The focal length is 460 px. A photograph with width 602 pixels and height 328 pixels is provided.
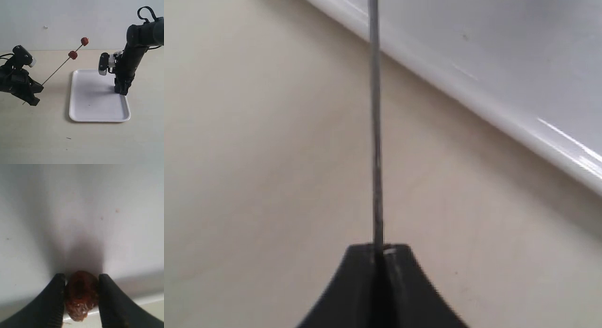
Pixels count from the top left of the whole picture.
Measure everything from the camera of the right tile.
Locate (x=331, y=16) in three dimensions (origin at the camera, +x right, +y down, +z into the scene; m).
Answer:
(-0.028, -0.079, 0.248)

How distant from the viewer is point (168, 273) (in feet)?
0.661

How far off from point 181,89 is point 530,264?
187mm

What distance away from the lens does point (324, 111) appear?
22.7 centimetres

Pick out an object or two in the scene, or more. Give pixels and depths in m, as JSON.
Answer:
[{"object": "rod", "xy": [373, 120], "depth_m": 0.224}]

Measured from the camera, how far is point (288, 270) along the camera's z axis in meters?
0.199

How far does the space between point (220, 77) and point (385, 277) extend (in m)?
0.177

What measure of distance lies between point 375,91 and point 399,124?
0.022 m

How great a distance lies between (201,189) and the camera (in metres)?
0.215

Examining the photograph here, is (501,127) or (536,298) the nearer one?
(536,298)

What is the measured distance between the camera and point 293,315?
0.192m

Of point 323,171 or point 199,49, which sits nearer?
point 323,171

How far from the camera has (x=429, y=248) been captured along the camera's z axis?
19.9 centimetres

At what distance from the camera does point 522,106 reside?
0.220 m

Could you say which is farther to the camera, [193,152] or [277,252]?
[193,152]

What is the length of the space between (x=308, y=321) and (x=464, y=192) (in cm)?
13.6

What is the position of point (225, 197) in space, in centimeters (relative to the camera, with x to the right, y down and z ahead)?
(-7.2, 1.5, 21.3)

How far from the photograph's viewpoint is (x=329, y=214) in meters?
0.207
